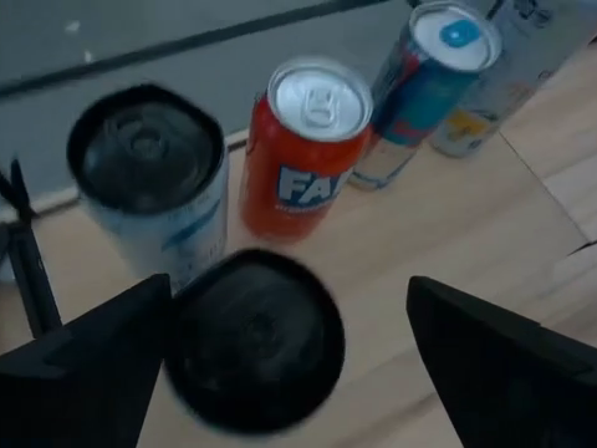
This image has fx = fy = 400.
Suppose the wrist-camera picture is spun 180 degrees. Of the black-topped can located at [144, 147] or the blue-topped can located at [447, 50], which ends up closer to the image's bottom?
A. the blue-topped can B. the black-topped can

A.

Putting the black-topped can located at [144, 147] into the spot the blue-topped can located at [447, 50] currently occupies means moving it which way in the image, left or right?
A. left B. right

B.

Suppose an object were set at the exact midpoint of the blue-topped can located at [447, 50] and the black-topped can located at [144, 147]. Would it show up left of the blue-topped can located at [447, 50] in the image?
A. no B. yes

B.

If y grows downward from the top of the photo, does the blue-topped can located at [447, 50] have a smaller y than the black-topped can located at [144, 147]?
A. no B. yes

B.

